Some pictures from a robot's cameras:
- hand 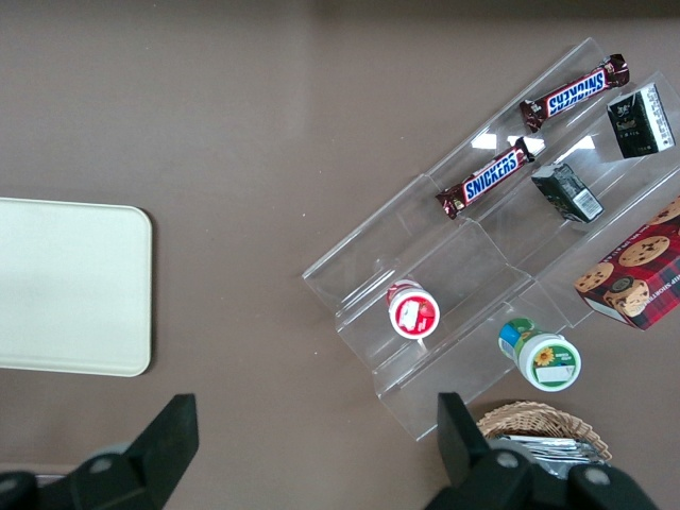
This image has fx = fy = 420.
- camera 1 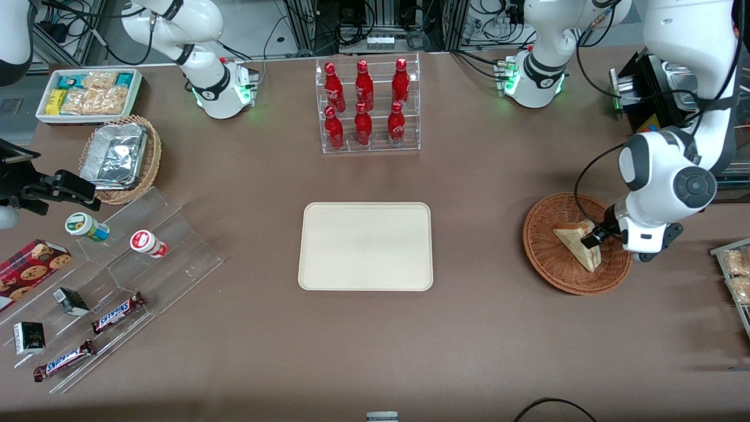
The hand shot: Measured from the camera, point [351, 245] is 60 centimetres away.
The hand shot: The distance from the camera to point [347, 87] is 58 centimetres.
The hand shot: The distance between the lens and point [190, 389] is 66 centimetres.
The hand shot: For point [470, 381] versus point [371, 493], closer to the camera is point [470, 381].
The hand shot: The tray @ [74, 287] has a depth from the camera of 62 centimetres.
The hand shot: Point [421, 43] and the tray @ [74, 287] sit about 60 centimetres from each other.
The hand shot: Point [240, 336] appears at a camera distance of 62 centimetres.
